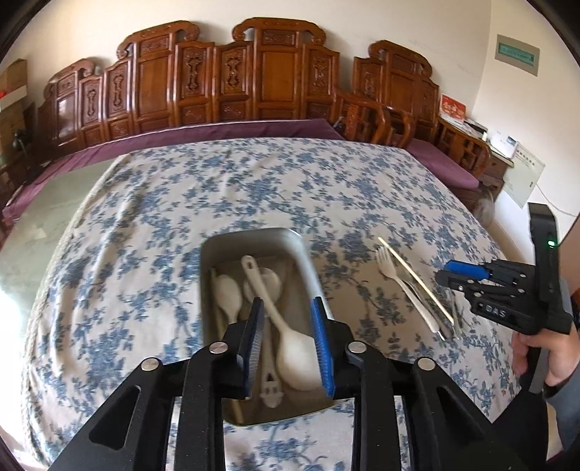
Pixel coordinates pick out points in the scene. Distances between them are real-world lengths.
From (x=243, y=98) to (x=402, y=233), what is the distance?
111.7 cm

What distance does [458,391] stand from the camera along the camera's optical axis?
4.5cm

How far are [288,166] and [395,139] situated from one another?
0.668 m

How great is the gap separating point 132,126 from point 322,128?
3.561 feet

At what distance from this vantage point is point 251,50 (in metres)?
0.941

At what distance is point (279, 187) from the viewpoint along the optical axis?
0.449 meters

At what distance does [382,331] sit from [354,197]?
0.927 feet

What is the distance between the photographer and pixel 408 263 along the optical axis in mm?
334

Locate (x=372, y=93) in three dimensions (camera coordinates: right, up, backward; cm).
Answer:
(50.9, 89.4, -116.5)

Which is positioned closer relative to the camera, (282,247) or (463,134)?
(282,247)

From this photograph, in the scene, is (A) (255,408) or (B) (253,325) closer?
(B) (253,325)

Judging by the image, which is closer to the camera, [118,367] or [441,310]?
[118,367]

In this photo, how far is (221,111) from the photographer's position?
109.4 centimetres

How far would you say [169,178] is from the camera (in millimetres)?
450

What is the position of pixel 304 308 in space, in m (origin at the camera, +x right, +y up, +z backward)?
(0.018, -0.087, -0.265)

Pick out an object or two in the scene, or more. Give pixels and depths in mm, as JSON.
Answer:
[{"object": "floral tabletop", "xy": [176, 217], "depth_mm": 360}, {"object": "round spoon bowl", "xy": [267, 280], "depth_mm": 274}, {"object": "metal tray", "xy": [307, 262], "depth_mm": 253}]

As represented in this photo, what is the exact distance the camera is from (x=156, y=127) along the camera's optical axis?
1043mm

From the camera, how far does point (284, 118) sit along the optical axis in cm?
118.2
